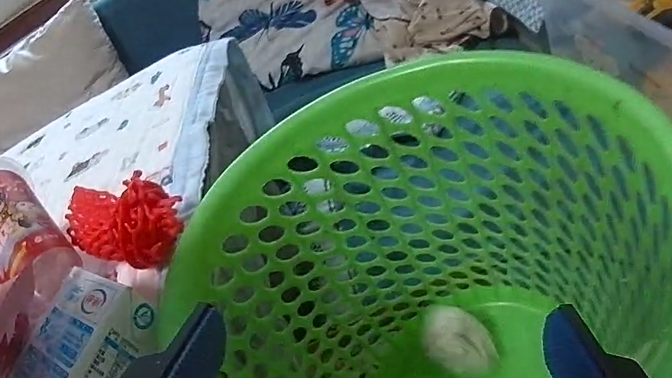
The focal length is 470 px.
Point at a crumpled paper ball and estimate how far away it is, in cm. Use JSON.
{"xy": [459, 339], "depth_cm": 38.7}
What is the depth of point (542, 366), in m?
0.37
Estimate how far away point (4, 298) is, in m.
0.18
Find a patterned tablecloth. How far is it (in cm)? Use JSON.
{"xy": [136, 117], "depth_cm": 46.5}
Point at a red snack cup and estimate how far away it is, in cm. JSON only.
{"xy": [8, 225], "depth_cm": 24.2}
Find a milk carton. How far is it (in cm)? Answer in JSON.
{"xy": [74, 334], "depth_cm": 19.6}
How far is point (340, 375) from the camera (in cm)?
34.3
